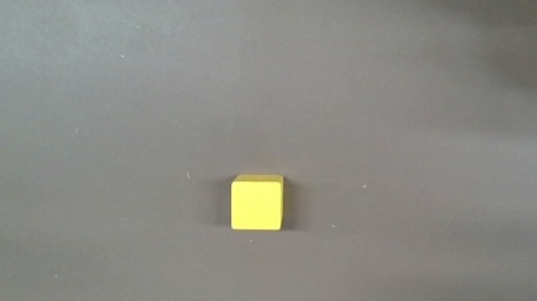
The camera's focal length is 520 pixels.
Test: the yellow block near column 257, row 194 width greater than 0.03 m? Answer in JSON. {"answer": true}
